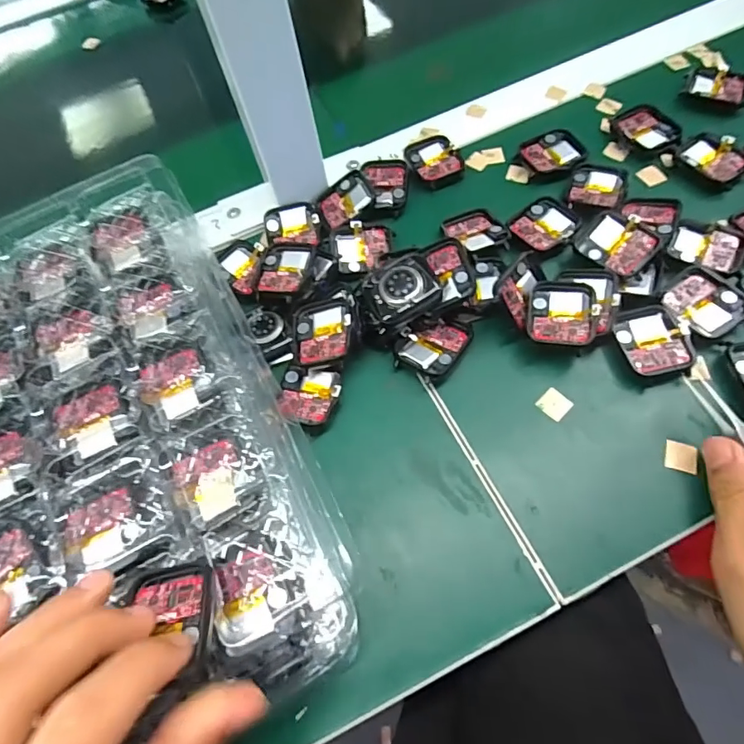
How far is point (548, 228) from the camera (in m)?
0.318
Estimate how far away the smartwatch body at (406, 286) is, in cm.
28.0
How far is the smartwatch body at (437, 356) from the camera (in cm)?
29.0
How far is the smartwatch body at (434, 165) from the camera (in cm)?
35.9
